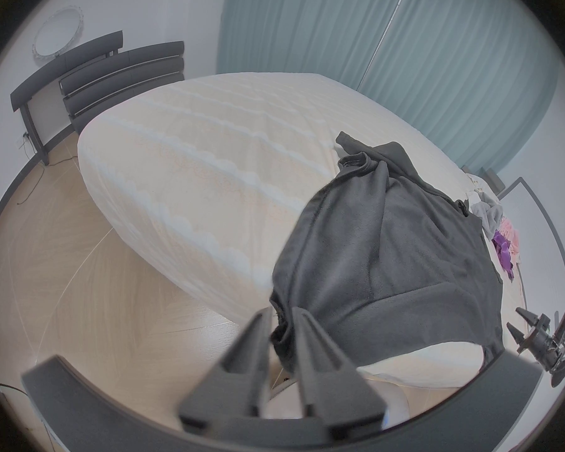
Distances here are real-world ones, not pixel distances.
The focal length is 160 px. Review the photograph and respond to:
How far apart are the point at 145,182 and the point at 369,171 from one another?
26.1 centimetres

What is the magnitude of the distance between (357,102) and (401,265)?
77.9cm

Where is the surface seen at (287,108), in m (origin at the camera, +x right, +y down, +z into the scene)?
(0.011, -0.239, 0.288)

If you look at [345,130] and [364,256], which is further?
[345,130]

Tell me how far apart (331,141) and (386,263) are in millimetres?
210

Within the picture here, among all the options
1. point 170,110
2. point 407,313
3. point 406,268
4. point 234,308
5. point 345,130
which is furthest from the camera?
point 345,130

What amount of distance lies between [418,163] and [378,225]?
0.411 metres

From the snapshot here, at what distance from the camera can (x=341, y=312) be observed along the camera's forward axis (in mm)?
99

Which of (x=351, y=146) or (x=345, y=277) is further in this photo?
(x=351, y=146)

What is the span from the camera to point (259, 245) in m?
0.130

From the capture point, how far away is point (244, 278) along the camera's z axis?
125mm

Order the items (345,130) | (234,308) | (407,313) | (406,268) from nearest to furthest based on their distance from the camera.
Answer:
(407,313) → (406,268) → (234,308) → (345,130)

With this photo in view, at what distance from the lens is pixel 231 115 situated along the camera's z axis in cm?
22.2

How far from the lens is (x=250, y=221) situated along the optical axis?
0.137 m

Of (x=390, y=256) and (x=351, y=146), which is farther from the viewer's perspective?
(x=351, y=146)

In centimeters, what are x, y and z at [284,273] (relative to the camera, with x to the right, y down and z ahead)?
(0.1, 3.2, 10.9)

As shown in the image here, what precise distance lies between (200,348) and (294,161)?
53.1cm

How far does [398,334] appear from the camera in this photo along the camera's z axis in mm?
98

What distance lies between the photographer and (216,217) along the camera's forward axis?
133mm

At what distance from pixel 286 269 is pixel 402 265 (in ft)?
0.402

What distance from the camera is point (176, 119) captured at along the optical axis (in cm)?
18.8

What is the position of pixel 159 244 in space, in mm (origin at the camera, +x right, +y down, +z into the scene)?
(-140, 21, 157)

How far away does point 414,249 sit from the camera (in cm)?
15.6
